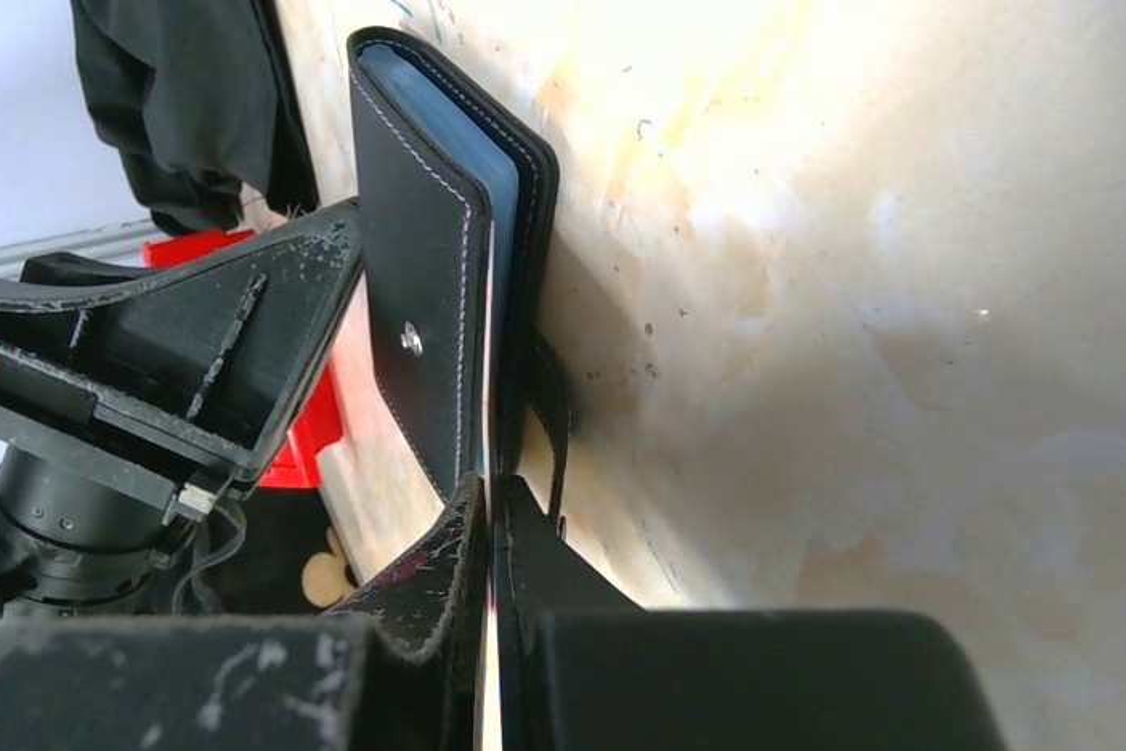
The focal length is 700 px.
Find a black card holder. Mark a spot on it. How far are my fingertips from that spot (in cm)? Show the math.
Where the fingertips would meet: pixel (498, 485), depth ≈ 14.9 cm
Black card holder: pixel (424, 199), depth ≈ 14.2 cm
Ahead = object depth - fingertip depth = 14.2 - 14.9 = -0.7 cm
Right of the fingertips ≈ -1.5 cm
Down from the fingertips ≈ -5.9 cm
Distance = √(ahead² + right² + down²) = √((-0.7)² + (-1.5)² + (-5.9)²) = 6.1 cm
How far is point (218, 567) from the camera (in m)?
0.589
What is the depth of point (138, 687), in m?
0.031
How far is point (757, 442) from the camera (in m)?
0.104
